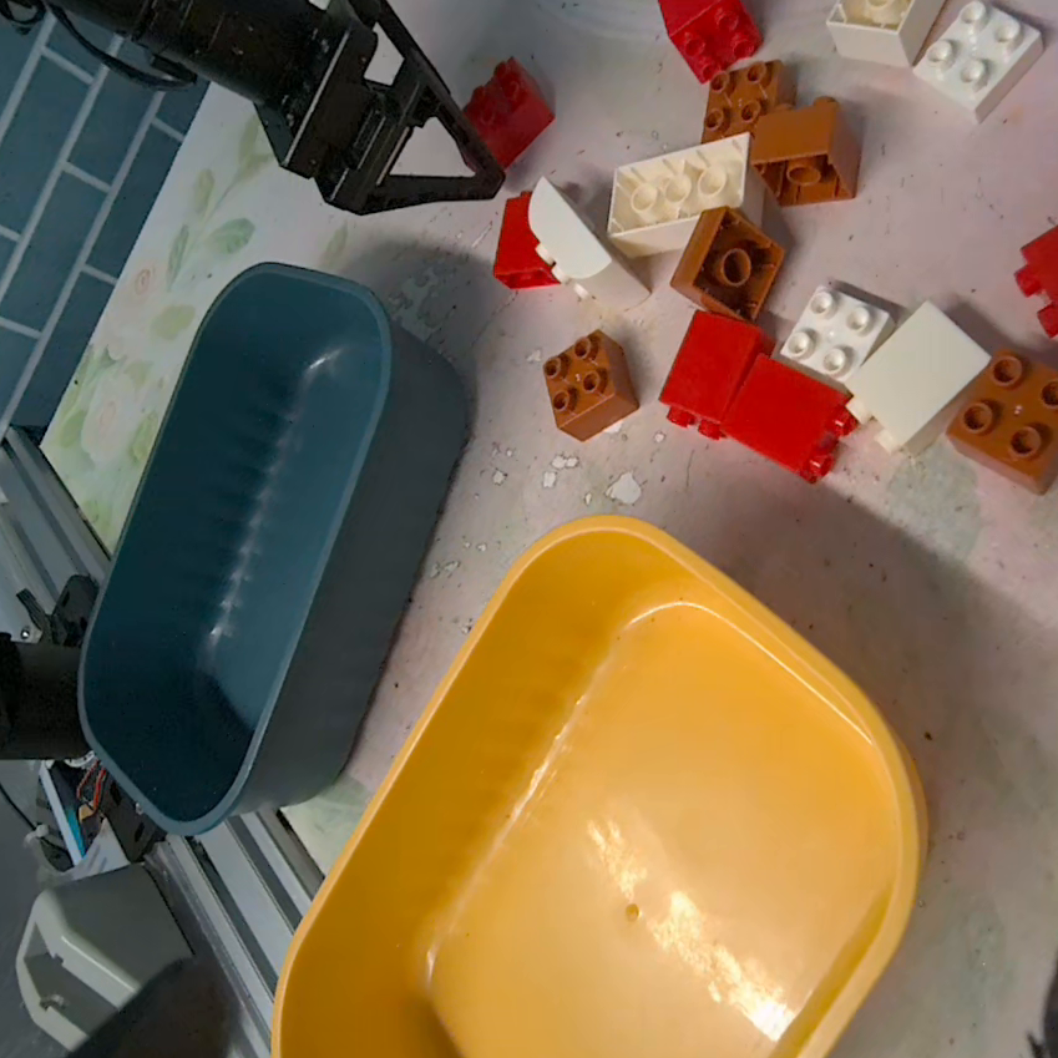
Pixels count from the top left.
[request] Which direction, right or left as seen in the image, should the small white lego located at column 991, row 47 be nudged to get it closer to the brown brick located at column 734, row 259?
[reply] left
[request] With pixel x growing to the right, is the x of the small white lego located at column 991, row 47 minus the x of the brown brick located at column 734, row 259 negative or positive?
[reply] positive
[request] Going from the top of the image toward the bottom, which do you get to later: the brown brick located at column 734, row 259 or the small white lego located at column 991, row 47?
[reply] the brown brick
